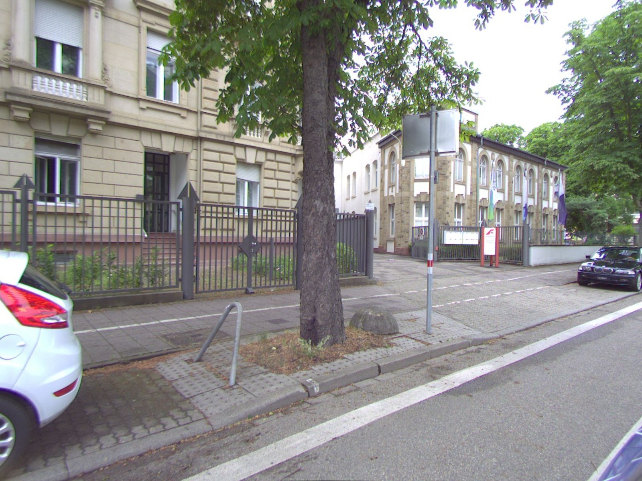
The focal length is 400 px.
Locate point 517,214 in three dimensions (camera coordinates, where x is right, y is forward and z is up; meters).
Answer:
(15.55, 31.27, 2.02)

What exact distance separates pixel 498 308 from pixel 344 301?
11.2 ft

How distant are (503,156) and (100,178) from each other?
26691 mm

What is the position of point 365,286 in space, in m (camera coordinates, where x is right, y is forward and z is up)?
(1.23, 10.91, -1.22)

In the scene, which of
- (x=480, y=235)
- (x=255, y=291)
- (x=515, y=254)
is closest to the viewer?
(x=255, y=291)

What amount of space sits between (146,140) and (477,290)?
37.2ft

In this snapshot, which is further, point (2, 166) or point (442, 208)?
point (442, 208)

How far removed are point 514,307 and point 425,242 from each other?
13.2 meters

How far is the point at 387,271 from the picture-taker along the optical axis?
14.5 metres

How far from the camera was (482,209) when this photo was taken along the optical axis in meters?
28.3

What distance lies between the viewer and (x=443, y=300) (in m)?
9.37

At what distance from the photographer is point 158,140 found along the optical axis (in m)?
13.6

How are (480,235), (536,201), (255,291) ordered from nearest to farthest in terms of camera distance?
(255,291), (480,235), (536,201)

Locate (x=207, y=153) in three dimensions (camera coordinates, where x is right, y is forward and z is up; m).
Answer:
(-4.11, 14.48, 3.04)

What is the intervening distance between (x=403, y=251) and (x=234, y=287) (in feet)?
58.2

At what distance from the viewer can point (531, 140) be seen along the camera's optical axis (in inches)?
1852

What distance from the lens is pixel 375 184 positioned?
31.5 m

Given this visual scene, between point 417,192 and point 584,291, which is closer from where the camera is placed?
point 584,291

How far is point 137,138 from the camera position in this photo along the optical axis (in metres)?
13.2

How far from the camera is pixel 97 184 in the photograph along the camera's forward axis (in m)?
12.4

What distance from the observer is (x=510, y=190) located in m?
29.9

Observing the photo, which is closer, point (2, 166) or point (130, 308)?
point (130, 308)

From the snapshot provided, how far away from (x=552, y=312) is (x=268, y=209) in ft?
21.8
